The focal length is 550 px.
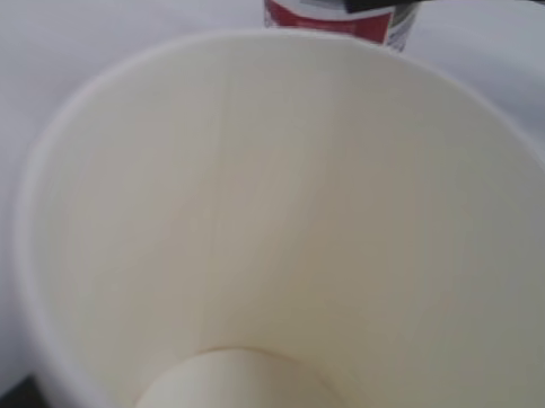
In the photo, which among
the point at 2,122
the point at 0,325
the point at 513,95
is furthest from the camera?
the point at 513,95

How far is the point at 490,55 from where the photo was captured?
413mm

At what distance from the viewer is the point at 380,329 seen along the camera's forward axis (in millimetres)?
114

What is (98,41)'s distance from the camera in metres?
0.309

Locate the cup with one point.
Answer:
(334, 10)

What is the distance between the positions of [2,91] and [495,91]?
0.947ft

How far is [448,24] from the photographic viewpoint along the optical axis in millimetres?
454

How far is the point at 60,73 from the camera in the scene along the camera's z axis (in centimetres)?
27.2

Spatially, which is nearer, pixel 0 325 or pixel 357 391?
pixel 357 391

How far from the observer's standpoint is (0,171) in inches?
8.09

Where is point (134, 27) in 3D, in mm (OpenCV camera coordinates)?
(-84, -108, 332)

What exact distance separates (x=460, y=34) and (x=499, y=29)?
0.050 metres

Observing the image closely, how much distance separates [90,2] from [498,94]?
0.265 meters

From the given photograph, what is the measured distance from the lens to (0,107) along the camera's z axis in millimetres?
239

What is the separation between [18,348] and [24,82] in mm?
154

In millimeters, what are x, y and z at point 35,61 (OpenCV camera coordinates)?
(-121, -73, 277)

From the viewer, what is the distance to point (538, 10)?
54.1 centimetres

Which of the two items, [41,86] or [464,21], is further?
[464,21]
